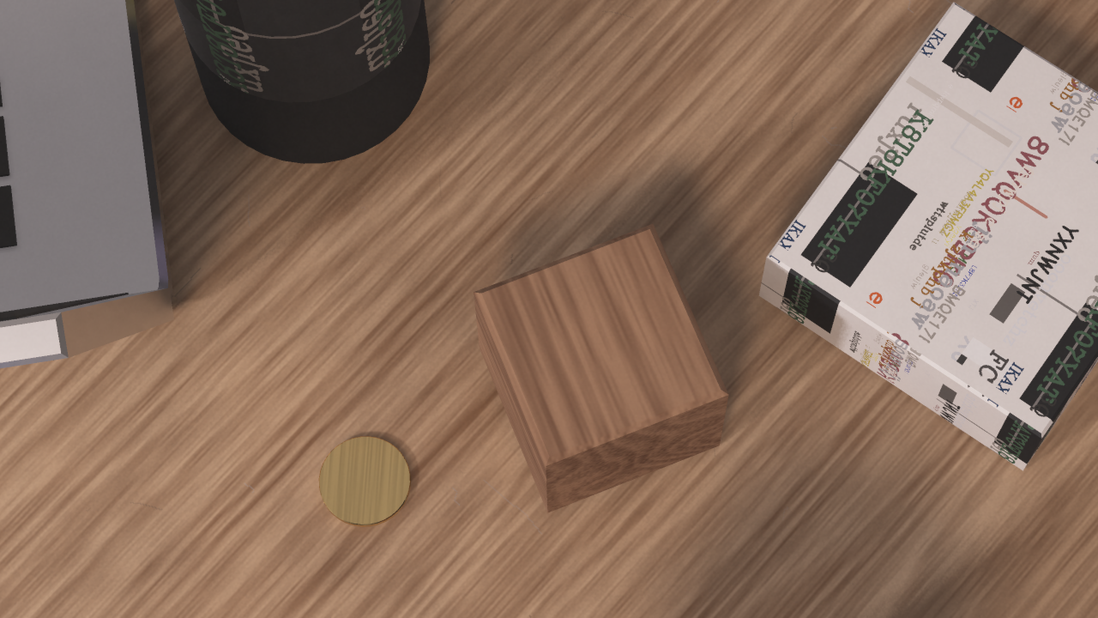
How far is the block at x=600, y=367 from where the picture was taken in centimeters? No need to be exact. Estimated at 63 centimeters.
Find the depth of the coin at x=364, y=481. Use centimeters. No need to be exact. I'd estimate 67 centimeters.
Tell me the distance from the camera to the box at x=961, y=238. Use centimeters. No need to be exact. 66 centimeters from the camera.
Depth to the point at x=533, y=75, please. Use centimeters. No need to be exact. Approximately 71 centimeters.
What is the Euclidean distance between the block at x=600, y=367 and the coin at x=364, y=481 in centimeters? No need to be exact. That's roughly 7 centimeters.
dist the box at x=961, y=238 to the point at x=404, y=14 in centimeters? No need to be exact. Looks like 14 centimeters.
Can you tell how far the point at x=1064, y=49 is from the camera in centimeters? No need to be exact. Its depth is about 71 centimeters.
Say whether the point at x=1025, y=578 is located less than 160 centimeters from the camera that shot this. Yep
